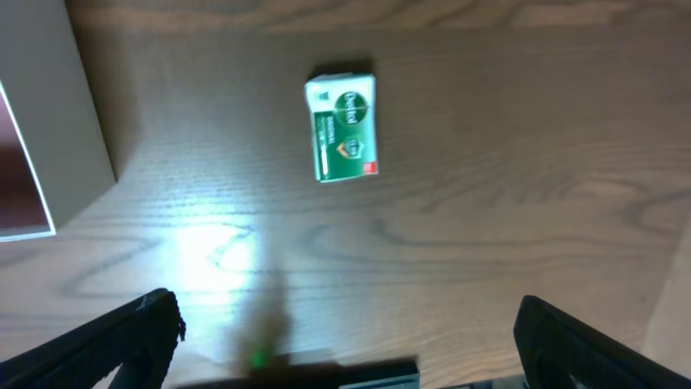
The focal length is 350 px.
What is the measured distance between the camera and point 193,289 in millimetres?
361

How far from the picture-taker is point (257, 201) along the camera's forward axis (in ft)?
1.108

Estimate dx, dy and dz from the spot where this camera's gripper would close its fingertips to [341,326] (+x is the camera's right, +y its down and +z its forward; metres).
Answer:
(0.000, 0.122, 0.315)

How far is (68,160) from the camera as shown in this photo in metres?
0.245

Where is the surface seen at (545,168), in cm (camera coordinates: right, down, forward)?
(21.9, -2.7, 37.5)

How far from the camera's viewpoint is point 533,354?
0.085 m

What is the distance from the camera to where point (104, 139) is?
0.296 m

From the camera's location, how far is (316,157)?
0.306m

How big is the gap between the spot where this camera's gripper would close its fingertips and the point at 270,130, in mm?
247

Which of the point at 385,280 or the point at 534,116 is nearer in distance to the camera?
the point at 534,116

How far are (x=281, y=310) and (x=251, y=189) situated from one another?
146mm

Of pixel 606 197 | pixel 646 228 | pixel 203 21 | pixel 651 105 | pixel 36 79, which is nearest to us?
pixel 36 79

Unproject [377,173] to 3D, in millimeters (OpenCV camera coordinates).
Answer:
(35, -19, 346)

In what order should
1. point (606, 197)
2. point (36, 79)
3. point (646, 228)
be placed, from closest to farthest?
point (36, 79)
point (606, 197)
point (646, 228)

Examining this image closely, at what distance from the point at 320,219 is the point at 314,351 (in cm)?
17.3

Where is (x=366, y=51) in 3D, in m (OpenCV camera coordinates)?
(0.021, -0.123, 0.304)

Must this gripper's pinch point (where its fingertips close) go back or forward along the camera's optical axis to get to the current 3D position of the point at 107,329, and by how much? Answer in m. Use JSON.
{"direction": "back", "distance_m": 0.025}

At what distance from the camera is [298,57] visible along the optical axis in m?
0.297

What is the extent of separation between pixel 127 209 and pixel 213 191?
79 millimetres

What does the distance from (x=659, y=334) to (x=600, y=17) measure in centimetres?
46.6

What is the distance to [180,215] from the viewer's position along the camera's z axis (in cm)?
33.1

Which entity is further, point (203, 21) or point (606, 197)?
point (606, 197)

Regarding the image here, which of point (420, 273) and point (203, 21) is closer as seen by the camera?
point (203, 21)

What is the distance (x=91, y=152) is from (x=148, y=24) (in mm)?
111

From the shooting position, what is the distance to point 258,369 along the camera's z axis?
1.352 ft

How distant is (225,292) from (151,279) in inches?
2.86

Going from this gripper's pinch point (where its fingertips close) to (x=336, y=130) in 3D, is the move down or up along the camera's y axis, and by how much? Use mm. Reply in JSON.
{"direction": "up", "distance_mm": 88}
